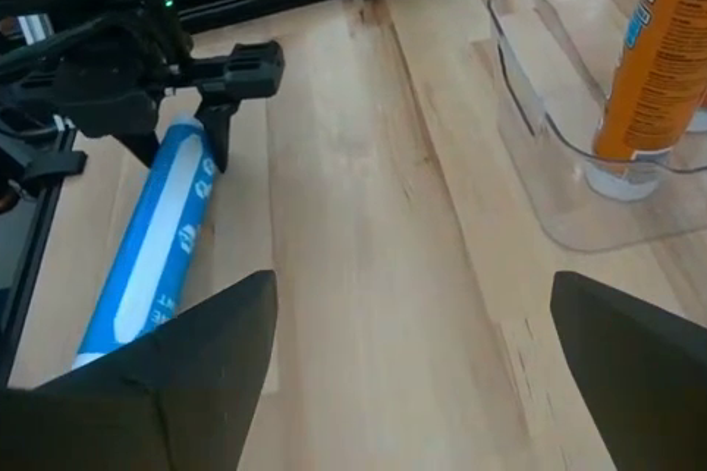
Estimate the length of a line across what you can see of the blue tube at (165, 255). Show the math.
Real span: about 4.4 cm
Edges: (124, 239), (188, 264)
Apparent span = sqrt((188 - 124)^2 + (264 - 239)^2) = 69 px
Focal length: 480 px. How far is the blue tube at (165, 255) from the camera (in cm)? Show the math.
Depth = focal length * real span / apparent span = 480 * 4.4 / 69 = 30.6 cm
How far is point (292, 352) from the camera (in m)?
0.311
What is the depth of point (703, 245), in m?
0.305
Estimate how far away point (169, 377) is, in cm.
6.0
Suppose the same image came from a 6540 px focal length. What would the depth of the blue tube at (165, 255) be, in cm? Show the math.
Depth = focal length * real span / apparent span = 6540 * 4.4 / 69 = 417.0 cm
